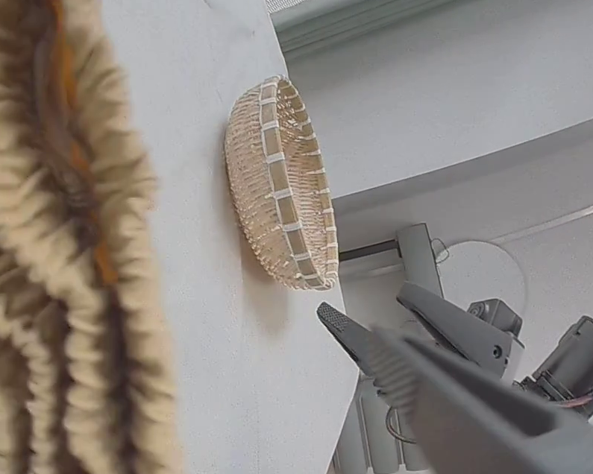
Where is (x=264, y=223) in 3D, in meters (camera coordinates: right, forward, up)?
(-0.030, 0.376, 0.012)

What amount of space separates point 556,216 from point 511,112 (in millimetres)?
948

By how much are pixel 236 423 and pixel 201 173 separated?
0.232 metres

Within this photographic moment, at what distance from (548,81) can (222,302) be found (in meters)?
1.981

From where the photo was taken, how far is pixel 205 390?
0.295 meters

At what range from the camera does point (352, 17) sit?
1.587 meters

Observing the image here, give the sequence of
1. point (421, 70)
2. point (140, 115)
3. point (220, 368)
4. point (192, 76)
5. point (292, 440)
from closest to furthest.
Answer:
point (140, 115) < point (220, 368) < point (192, 76) < point (292, 440) < point (421, 70)

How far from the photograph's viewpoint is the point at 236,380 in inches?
13.76

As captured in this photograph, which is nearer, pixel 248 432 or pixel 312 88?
pixel 248 432

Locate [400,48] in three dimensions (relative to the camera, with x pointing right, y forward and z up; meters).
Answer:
(0.546, 1.749, 0.893)

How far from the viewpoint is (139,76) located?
28.0 centimetres

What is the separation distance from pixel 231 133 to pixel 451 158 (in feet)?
5.410

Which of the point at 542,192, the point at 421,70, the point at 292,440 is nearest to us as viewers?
the point at 292,440

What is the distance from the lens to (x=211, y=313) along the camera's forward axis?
1.074 ft

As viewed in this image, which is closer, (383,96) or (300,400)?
(300,400)

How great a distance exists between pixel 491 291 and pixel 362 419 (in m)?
1.089

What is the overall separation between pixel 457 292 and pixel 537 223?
648 mm

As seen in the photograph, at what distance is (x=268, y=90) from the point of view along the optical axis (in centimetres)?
38.7

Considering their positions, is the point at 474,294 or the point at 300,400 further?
the point at 474,294

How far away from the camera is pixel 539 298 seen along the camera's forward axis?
2.375 metres

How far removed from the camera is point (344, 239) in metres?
2.510

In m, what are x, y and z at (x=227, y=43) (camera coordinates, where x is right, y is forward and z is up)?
(-0.100, 0.543, 0.299)

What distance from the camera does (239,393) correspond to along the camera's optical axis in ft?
1.147
